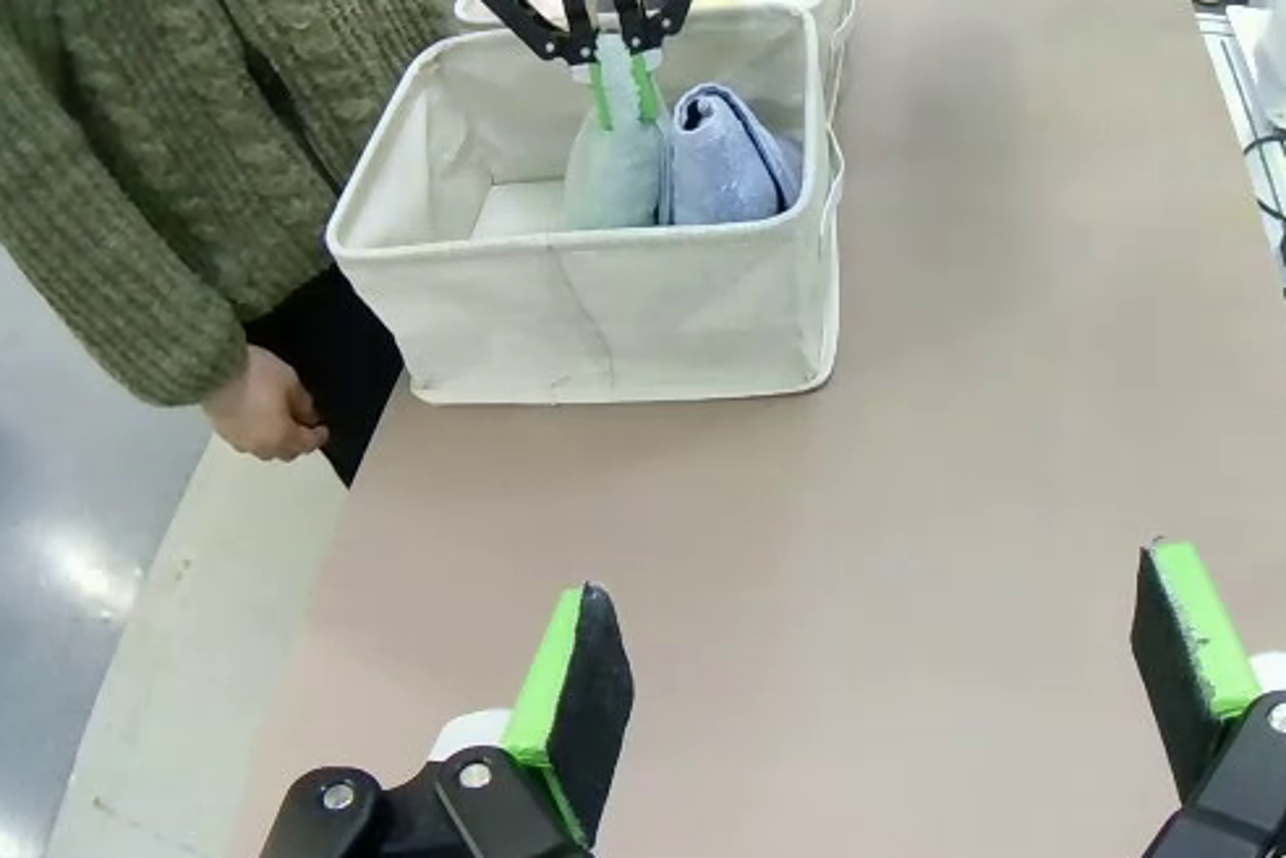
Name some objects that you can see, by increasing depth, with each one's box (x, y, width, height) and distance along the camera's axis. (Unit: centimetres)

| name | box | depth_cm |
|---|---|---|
| blue rolled towel | [661, 84, 141, 141] | 48.3 |
| white fabric basket | [329, 8, 513, 395] | 65.7 |

